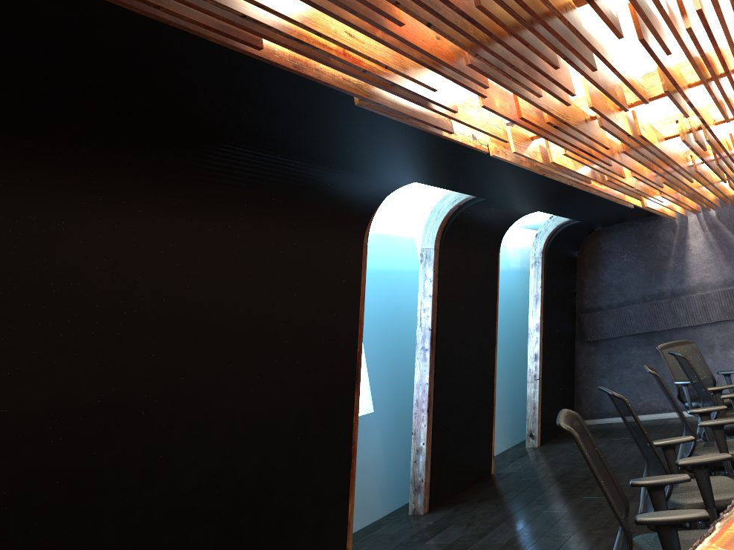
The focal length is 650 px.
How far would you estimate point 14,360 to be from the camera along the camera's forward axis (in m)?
3.45

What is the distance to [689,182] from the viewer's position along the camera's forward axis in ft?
24.5

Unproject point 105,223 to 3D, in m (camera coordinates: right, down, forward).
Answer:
(-1.51, -0.30, 3.78)

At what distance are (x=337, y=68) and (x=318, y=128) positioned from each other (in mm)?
1112

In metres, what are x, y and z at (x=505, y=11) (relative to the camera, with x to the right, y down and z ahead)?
(0.60, -1.14, 2.70)

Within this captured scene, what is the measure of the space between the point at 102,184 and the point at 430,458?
15.8 ft

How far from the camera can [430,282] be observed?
7.09 m

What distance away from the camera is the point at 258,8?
7.61 ft

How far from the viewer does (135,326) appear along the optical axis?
4.02 metres

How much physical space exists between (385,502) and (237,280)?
12.6 ft

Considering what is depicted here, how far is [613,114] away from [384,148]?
1.62 metres

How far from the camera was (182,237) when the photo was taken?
167 inches

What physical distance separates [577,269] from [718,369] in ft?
8.27

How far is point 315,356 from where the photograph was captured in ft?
17.9

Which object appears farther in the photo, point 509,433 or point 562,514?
point 509,433

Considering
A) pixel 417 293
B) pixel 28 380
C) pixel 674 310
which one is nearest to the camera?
pixel 28 380

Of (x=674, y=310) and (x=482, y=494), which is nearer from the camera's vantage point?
(x=482, y=494)

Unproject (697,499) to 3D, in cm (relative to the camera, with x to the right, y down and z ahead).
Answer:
(186, 125, 388)

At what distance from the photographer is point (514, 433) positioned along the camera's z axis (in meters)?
10.4

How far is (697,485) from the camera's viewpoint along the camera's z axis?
419 cm

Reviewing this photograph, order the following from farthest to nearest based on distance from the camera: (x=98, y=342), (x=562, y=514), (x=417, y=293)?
1. (x=417, y=293)
2. (x=562, y=514)
3. (x=98, y=342)

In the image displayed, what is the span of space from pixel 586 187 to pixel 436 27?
4.49m

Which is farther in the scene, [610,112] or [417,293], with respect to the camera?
[417,293]
